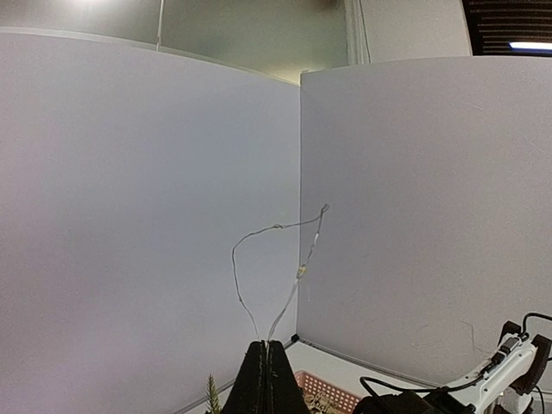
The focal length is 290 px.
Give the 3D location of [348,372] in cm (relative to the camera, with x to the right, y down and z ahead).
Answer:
(25.8, 55.2, 82.1)

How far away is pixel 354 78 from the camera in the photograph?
0.807m

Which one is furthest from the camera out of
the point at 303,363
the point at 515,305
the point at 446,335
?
the point at 303,363

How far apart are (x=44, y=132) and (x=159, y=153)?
0.819ft

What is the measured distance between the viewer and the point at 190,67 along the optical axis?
615mm

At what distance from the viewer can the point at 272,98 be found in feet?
2.750

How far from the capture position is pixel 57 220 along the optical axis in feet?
1.429

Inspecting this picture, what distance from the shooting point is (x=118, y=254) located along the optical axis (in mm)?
536

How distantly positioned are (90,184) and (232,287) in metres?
0.469

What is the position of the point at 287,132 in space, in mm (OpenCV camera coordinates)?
(60, -219, 905)

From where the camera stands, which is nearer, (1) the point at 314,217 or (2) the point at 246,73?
(2) the point at 246,73

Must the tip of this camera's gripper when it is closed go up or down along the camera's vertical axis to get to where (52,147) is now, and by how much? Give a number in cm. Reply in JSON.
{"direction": "up", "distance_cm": 15.0}

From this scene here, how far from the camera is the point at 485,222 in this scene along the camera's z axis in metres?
0.617

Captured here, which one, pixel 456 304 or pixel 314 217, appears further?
pixel 314 217

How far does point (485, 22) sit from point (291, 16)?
1.606 meters

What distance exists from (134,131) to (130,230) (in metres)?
0.201

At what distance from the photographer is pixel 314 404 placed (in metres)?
0.659

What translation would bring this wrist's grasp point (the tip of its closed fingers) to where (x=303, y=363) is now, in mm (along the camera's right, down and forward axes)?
(117, 489, 789)

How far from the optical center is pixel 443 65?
631 millimetres

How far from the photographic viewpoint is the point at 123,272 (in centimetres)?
54.6

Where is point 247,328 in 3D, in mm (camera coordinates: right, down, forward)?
(-63, 388, 849)

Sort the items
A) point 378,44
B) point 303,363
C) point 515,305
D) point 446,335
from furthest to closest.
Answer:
point 378,44, point 303,363, point 446,335, point 515,305

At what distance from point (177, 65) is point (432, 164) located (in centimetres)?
68.3

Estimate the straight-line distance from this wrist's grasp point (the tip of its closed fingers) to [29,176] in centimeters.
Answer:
51.6

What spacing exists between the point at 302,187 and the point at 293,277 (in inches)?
12.35

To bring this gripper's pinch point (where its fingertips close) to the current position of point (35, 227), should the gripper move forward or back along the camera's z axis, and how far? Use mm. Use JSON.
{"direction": "forward", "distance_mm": 311}

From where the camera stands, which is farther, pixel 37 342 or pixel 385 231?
pixel 385 231
